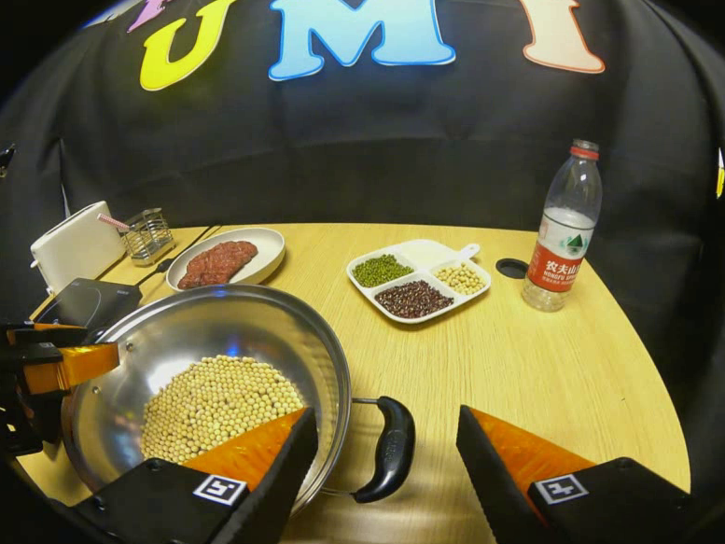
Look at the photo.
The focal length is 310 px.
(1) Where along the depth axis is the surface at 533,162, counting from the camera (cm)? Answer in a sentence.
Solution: From the viewpoint of this photo, the surface at 533,162 is 45.8 cm away.
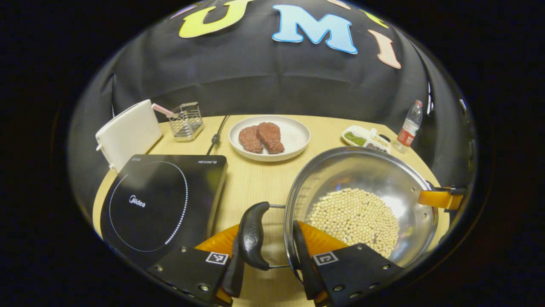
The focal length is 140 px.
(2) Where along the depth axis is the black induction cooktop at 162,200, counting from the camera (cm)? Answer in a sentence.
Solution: From the viewpoint of this photo, the black induction cooktop at 162,200 is 14.6 cm away.
